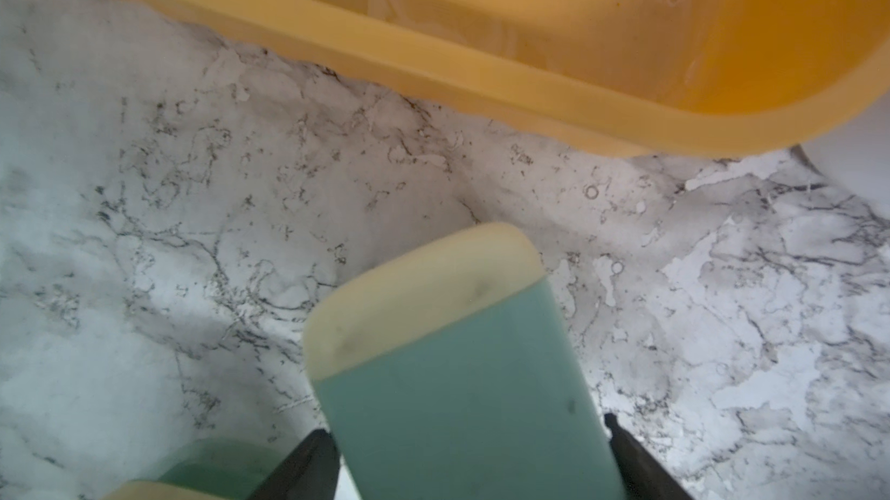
Input: How big is the gap between the gripper tips and the yellow plastic tray at column 627, row 32?
Output: About 15.1 cm straight-line.
